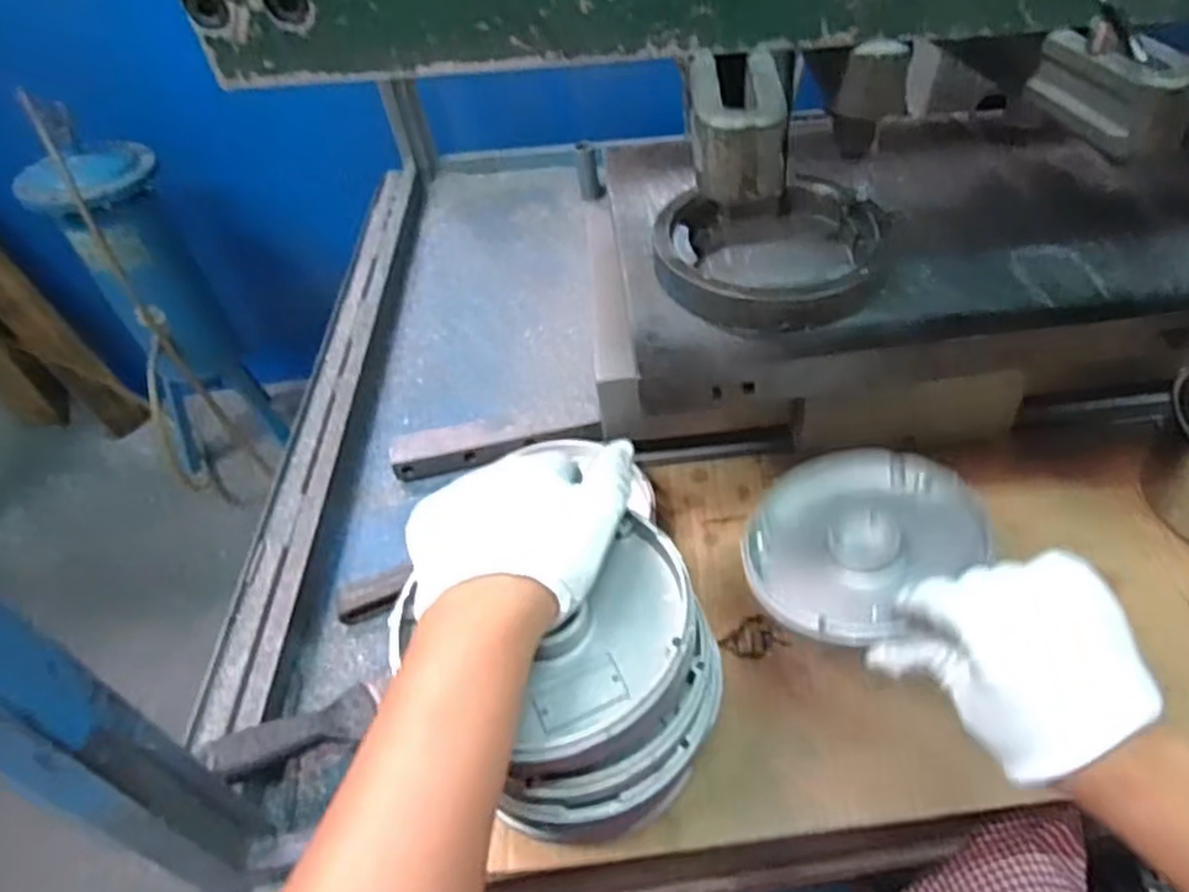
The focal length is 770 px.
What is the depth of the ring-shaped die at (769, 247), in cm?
54.3
